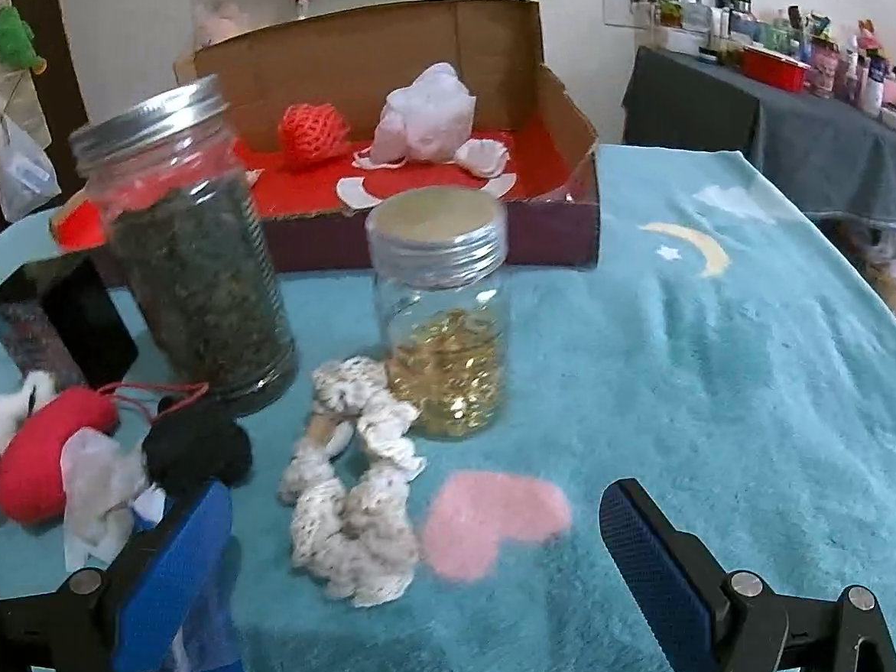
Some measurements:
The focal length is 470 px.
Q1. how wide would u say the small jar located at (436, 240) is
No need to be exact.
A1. approximately 40 millimeters

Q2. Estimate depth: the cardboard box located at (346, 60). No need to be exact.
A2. approximately 397 millimeters

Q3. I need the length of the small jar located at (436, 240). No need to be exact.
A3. approximately 86 millimeters

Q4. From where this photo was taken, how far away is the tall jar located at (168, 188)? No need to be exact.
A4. approximately 127 millimeters

